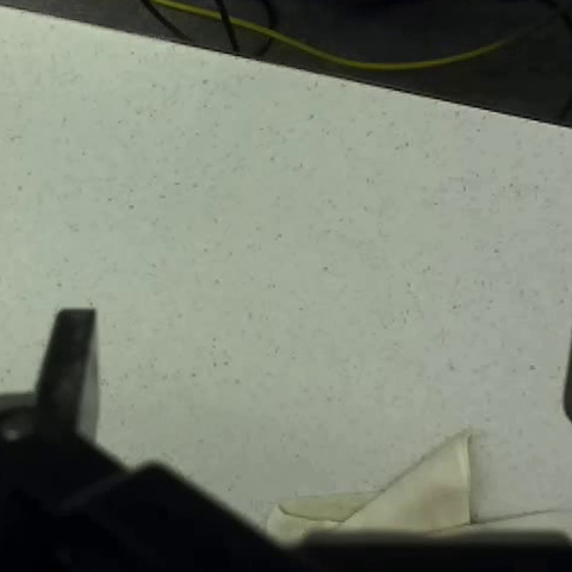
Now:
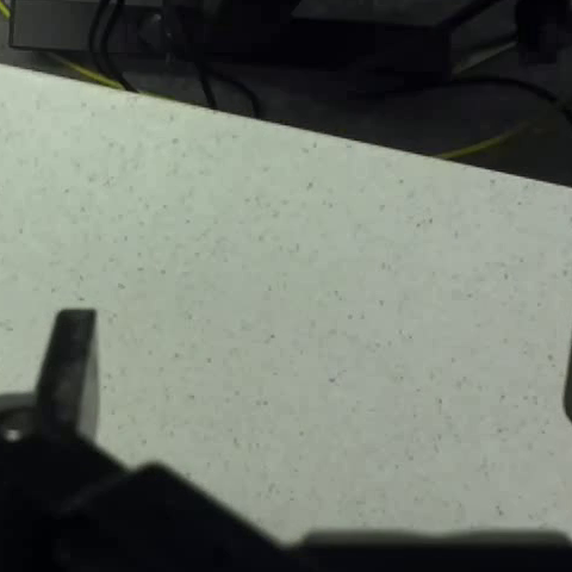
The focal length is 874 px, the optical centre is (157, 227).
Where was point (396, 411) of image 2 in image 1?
[375, 292]
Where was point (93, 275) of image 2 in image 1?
[140, 188]
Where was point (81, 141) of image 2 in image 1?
[131, 81]
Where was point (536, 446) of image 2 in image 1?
[483, 318]
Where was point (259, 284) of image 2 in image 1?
[271, 194]
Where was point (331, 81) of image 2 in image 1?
out of view
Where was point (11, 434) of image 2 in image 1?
on the gripper
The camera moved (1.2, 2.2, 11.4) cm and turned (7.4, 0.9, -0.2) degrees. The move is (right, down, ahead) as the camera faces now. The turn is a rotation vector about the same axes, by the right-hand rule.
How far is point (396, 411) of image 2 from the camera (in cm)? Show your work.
Match in image 1: (375, 292)
Lens distortion: small
Corrected for the turn = (375, 292) rotated by (-7.4, -0.9, 0.2) degrees = (364, 408)
Disparity in x = 364 − 396 = -32 px
Pixels from centre = 364 − 157 = 207 px
Depth = (focal length × move right − pixels from centre × move ahead) ÷ disparity = (874 × 1.2 − 207 × 11.4) ÷ (-32) = (1048.8 − 2359.8) ÷ (-32) = -1311 ÷ (-32) = 41.0 cm
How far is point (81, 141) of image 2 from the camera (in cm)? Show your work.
Match in image 1: (131, 81)
Lens distortion: small
Corrected for the turn = (131, 81) rotated by (-7.4, -0.9, 0.2) degrees = (118, 195)
Disparity in y = 195 − 141 = 54 px
Pixels from centre = 195 − 227 = -32 px
Depth = (focal length × move down − pixels from centre × move ahead) ÷ disparity = (874 × 2.2 − (-32) × 11.4) ÷ 54 = (1922.8 − (-364.8)) ÷ 54 = 2287.6 ÷ 54 = 42.4 cm
